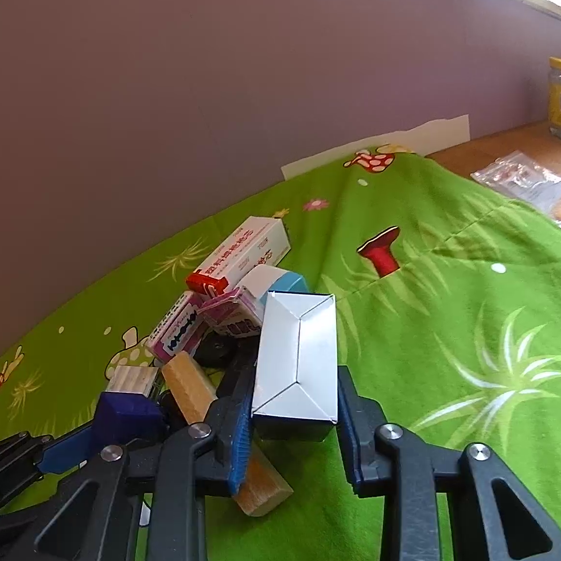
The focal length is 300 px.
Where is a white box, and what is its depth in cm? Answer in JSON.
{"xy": [298, 362], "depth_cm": 10.0}
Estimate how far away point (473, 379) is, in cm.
11.9
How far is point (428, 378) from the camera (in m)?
0.129
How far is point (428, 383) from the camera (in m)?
0.128
